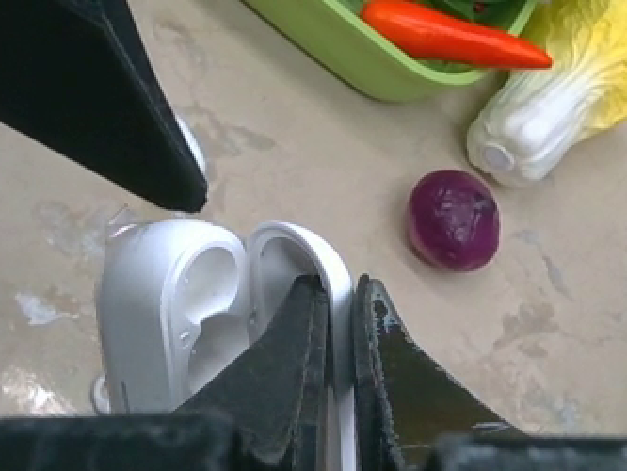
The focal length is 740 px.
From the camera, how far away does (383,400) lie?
0.084m

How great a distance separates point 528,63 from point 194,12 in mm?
244

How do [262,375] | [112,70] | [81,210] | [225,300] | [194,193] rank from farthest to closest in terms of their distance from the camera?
[81,210], [194,193], [112,70], [225,300], [262,375]

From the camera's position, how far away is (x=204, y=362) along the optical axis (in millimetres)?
139

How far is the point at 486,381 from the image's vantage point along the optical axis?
54.4 centimetres

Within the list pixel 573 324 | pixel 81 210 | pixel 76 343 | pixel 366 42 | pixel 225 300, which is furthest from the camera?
pixel 573 324

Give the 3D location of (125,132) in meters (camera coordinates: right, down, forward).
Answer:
(-0.050, -0.027, 0.197)

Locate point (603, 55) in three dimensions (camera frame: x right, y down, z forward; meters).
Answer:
(0.240, -0.149, 0.595)

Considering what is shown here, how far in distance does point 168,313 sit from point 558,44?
552mm

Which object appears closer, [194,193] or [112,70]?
[112,70]

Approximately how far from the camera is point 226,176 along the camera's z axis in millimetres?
505

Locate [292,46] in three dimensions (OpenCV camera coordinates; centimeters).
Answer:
(-1.6, -14.7, 56.9)

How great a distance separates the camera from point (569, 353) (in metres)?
0.588

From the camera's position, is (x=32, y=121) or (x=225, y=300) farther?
(x=32, y=121)

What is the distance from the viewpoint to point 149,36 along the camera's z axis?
51.4 cm

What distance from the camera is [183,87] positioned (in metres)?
0.513

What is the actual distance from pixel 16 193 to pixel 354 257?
0.226 m

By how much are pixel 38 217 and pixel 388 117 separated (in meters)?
0.279

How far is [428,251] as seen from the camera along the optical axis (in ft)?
1.732

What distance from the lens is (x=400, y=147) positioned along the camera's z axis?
0.582m

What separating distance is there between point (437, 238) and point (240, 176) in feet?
0.473

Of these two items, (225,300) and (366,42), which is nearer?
(225,300)

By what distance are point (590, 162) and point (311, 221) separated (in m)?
0.310
